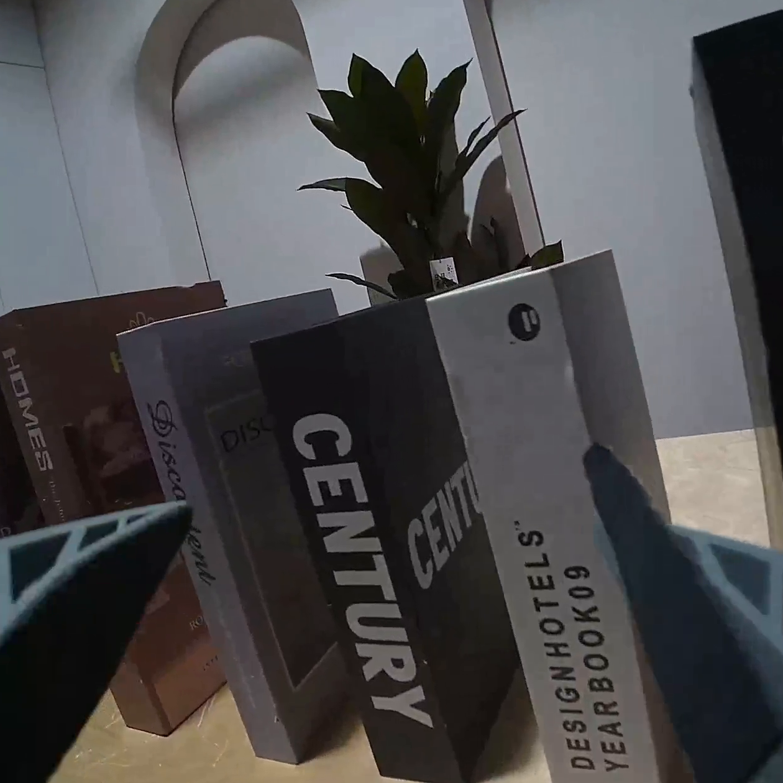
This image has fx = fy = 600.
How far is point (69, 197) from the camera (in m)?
2.318
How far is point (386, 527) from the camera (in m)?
0.249
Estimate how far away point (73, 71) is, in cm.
223.3
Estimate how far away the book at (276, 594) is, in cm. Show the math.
Actual size ≈ 24.3 cm
Opposite edges: (223, 308), (306, 752)
Size in the image = √((306 - 223)² + (752 - 308)²) = 452 px
Distance from the camera = focal length × actual size / size in the image = 600 × 24.3 / 452 = 32.3 cm
